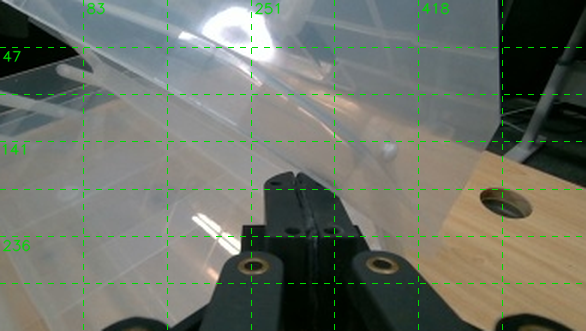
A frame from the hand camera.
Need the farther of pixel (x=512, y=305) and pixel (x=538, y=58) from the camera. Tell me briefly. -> Pixel (x=538, y=58) is the more distant one.
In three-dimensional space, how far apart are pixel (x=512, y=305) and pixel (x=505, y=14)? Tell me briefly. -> My estimate is 1.86 m.
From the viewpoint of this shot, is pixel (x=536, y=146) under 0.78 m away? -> No
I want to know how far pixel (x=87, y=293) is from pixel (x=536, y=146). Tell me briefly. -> 1.80 m or so.
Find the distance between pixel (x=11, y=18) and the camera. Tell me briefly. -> Depth: 0.26 m.
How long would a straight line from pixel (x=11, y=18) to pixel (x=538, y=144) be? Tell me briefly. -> They're about 1.85 m apart.
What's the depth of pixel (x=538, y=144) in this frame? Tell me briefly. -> It's 1.65 m away.
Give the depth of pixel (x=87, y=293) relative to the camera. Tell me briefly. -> Its depth is about 0.28 m.
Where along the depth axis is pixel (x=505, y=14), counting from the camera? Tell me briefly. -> It's 1.80 m away.
